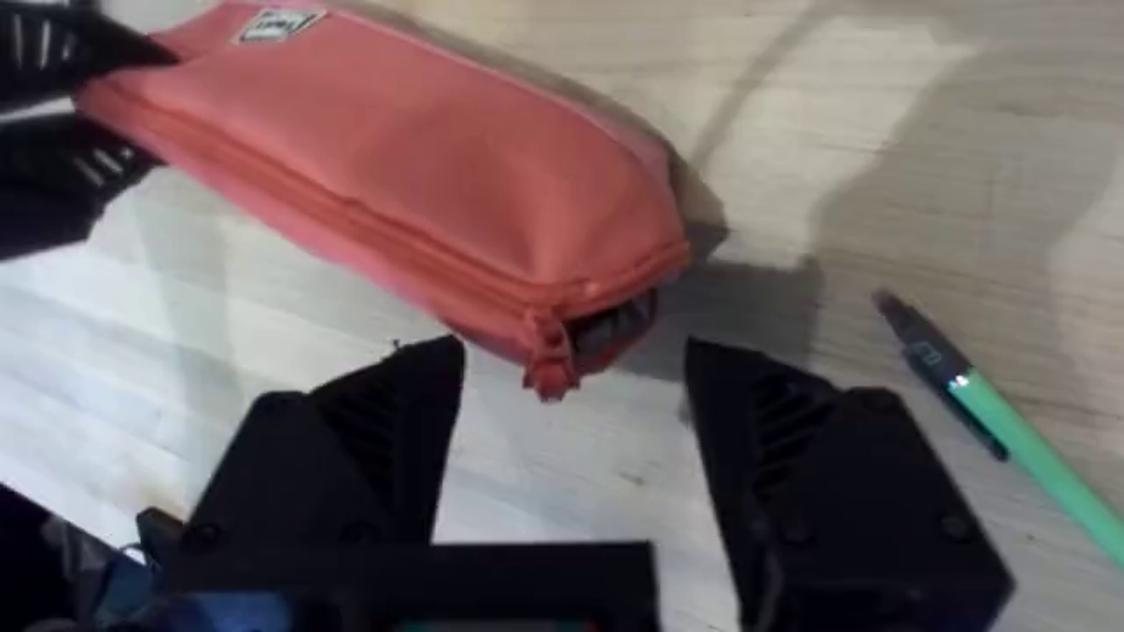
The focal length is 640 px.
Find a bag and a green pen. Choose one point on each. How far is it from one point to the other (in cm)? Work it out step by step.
Bag: at (431, 172), depth ≈ 19.2 cm
Green pen: at (1008, 436), depth ≈ 20.4 cm
Difference across the image ≈ 19.9 cm
Depth difference = 20.4 - 19.2 = 1.2 cm
Straight-line distance = √(difference across the image² + depth difference²) = √(19.9² + 1.2²) = 19.9 cm
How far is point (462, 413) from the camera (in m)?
0.317
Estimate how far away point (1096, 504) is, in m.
0.203
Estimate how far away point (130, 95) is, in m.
0.214
